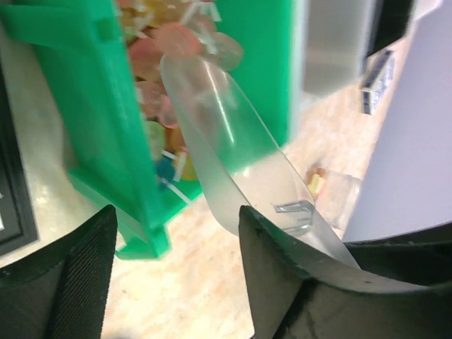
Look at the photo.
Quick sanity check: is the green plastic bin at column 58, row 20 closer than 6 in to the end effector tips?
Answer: yes
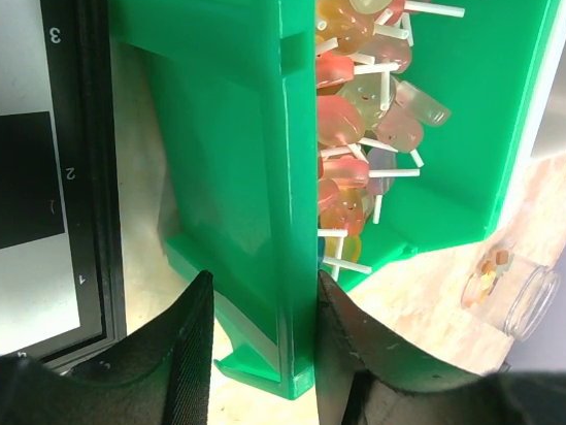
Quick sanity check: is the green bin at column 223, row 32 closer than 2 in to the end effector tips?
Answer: no
